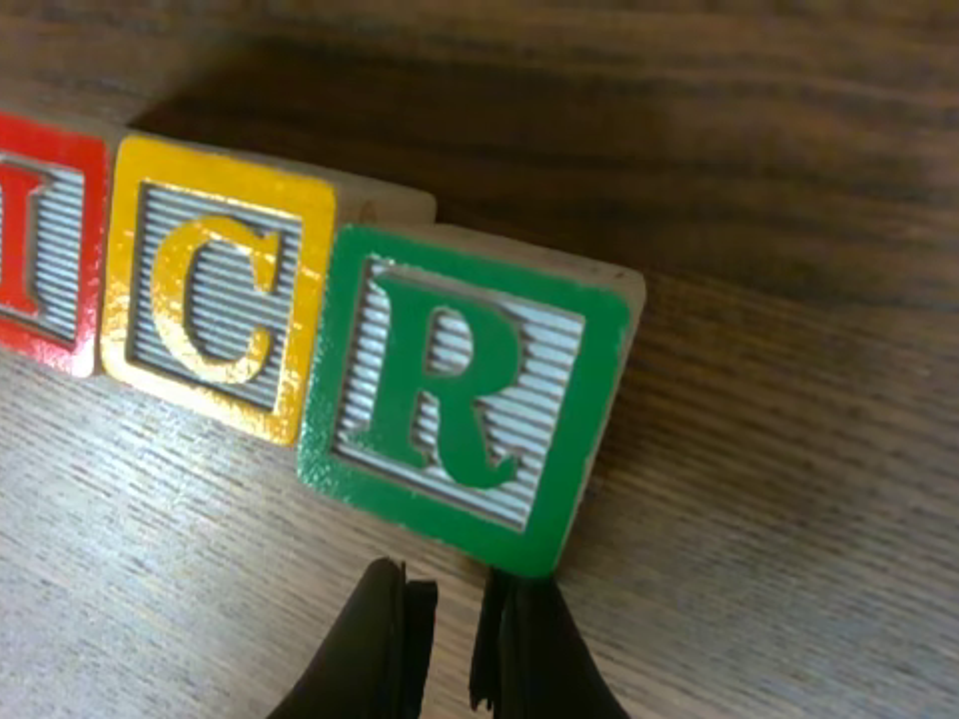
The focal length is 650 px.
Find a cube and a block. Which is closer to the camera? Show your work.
Cube: at (18, 232), depth ~ 8.3 cm
Block: at (476, 326), depth ~ 6.2 cm
Compare the depths: 6.2 < 8.3
Closer to the camera: block
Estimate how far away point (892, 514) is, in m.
0.08
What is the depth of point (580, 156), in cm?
8.5
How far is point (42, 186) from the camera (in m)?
0.08
